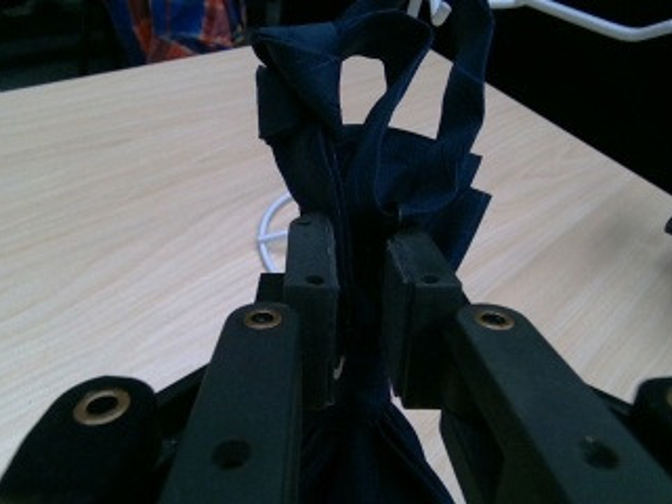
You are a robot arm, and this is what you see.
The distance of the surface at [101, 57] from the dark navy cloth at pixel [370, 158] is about 165.2 centimeters.
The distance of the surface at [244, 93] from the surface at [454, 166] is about 41.9 centimeters.
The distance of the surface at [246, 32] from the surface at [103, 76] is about 74.1 centimeters.
